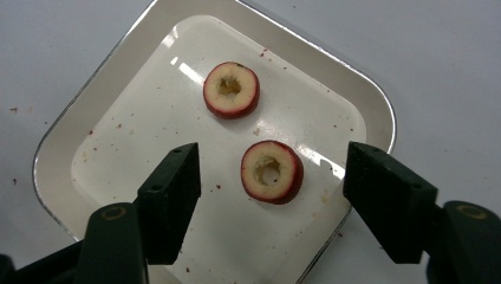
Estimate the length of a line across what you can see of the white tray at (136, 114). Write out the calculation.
Physical size ≈ 15.1 cm
Opposite edges: (94, 76), (336, 232)
Size in the image = sqrt((336 - 94)^2 + (232 - 76)^2) = 288 px
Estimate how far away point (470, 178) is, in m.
0.126
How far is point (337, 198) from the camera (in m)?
0.126
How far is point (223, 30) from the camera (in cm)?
15.5
